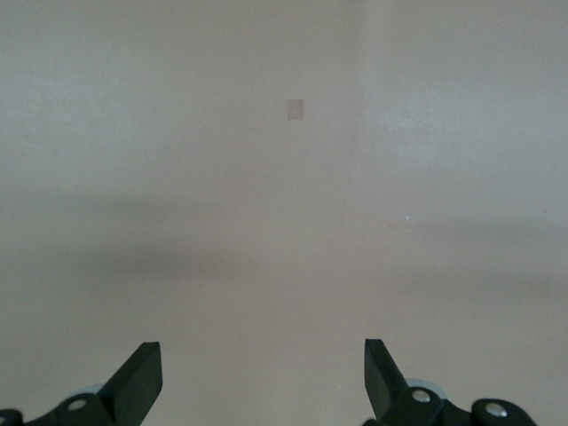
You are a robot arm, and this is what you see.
the surface at 425,214 camera distance (millimeters) ... 552
camera depth of the surface at 501,224 (millimeters) ... 559
the surface at 443,274 or the surface at 491,402 farther away ... surface at 443,274
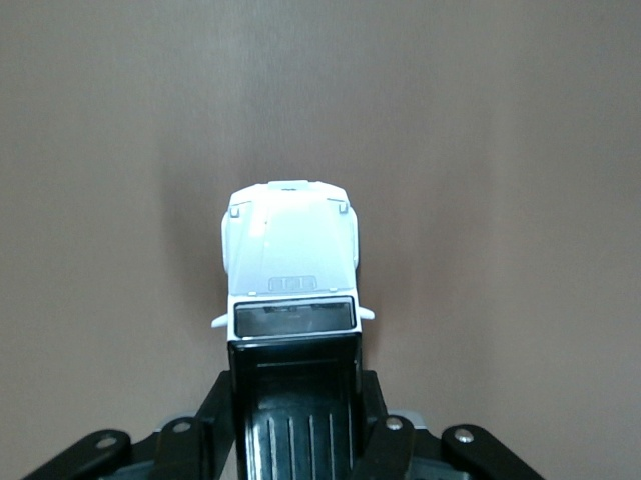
the surface at 543,418 camera distance (millimeters) ... 185
camera depth of the surface at 327,75 (millimeters) ... 163
the surface at 216,21 or the surface at 594,404 farther away ... surface at 594,404
